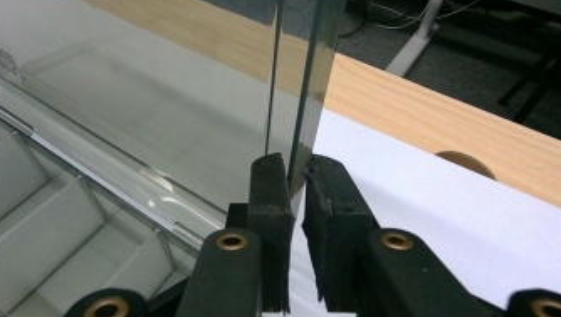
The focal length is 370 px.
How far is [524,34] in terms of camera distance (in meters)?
1.617

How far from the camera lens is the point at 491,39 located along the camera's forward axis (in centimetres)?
157.3

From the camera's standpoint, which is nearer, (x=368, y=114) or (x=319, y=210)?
(x=319, y=210)

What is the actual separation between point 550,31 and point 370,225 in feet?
6.651

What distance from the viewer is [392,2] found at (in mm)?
1701

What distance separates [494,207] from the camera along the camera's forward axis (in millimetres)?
218

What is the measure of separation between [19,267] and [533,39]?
1.946m

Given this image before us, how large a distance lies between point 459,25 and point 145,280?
179.6 centimetres

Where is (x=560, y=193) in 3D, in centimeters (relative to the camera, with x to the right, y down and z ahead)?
(19.5, 2.5, 26.2)

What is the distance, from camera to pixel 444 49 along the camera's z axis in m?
1.502

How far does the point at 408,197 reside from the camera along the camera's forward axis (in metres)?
0.219

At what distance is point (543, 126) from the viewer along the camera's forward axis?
50.48 inches

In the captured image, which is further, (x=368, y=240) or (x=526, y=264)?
(x=526, y=264)

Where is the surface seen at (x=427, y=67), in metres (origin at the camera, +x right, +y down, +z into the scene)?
(0.556, -0.344, 1.415)

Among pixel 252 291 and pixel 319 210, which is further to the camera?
pixel 319 210

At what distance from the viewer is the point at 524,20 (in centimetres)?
168.4

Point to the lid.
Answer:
[141,71]

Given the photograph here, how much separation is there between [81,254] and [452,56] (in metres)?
1.575
